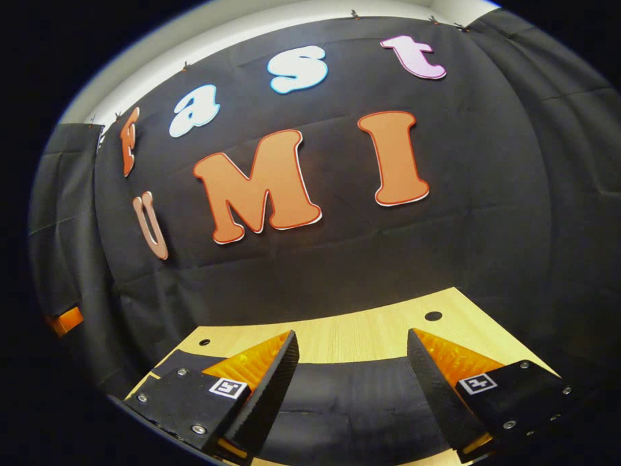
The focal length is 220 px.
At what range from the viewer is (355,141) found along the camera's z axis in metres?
0.539

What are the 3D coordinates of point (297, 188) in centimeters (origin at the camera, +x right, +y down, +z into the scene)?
(-3.7, -13.6, 57.5)

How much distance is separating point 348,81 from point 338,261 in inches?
24.60

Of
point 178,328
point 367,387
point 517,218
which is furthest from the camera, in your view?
point 178,328

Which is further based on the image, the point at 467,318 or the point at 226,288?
the point at 226,288

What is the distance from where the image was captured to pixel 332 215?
0.596m

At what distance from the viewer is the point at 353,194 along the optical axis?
0.577 metres

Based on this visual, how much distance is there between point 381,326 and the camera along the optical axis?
0.573 metres

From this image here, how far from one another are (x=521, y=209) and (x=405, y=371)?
711 millimetres

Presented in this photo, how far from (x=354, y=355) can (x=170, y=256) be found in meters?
0.710

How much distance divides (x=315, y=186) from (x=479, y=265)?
629 mm

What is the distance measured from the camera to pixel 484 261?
0.575 metres

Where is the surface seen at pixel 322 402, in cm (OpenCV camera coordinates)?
(0.4, 39.5, 32.1)

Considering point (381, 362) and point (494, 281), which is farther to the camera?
point (494, 281)

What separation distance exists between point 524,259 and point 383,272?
590 millimetres

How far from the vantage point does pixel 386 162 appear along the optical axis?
54.7cm

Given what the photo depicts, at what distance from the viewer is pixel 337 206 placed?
0.588 meters

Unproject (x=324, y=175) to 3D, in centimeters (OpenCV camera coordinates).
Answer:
(3.5, -17.4, 56.8)

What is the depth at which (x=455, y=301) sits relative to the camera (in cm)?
56.4

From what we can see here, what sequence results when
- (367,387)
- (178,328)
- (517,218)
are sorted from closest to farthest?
(367,387) → (517,218) → (178,328)

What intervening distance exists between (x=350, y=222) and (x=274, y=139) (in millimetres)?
341

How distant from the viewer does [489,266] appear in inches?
22.53
